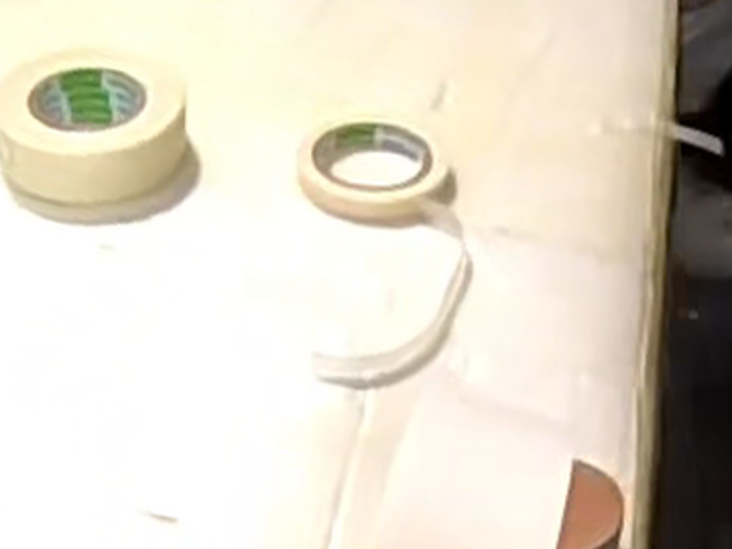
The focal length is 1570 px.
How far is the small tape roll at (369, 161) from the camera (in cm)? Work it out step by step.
Opposite edges: (297, 171), (451, 171)
Physical size ≈ 4.4 cm
Size in pixels = 451 - 297 = 154 px
Depth = focal length × physical size / size in pixels = 1570 × 4.4 / 154 = 44.9 cm
